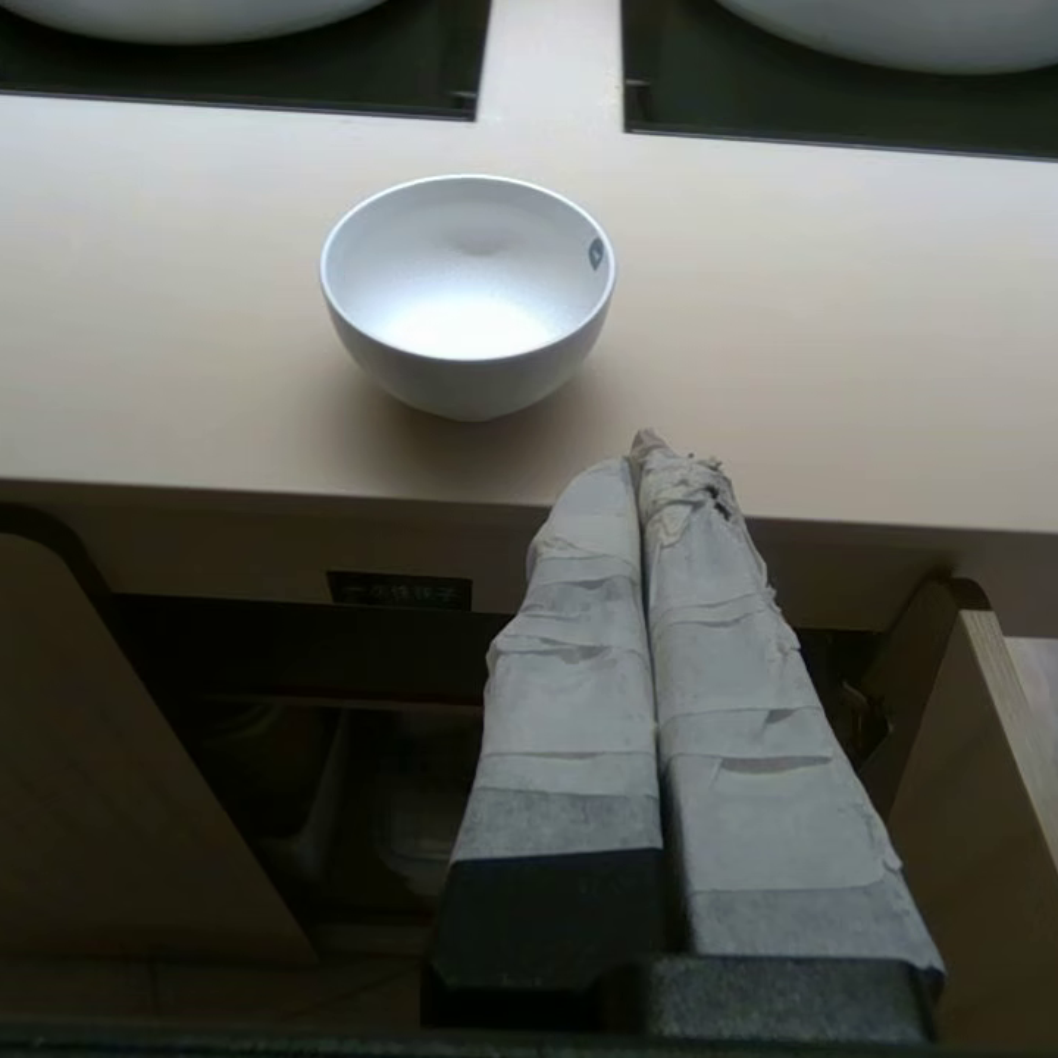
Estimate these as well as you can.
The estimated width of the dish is 12 cm.
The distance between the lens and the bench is 44 cm.
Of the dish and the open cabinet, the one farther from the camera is the open cabinet.
